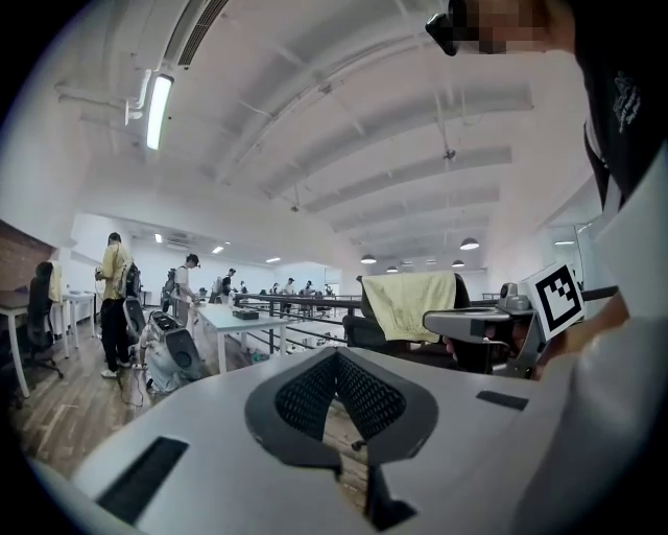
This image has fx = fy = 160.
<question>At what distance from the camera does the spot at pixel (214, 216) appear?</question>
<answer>approx. 9.8 feet</answer>
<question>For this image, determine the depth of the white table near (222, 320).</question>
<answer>approx. 4.7 feet</answer>
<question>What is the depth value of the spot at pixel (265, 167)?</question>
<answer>approx. 9.2 feet</answer>
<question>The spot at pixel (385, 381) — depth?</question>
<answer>approx. 0.2 feet</answer>
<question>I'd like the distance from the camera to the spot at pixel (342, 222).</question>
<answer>approx. 17.0 feet</answer>
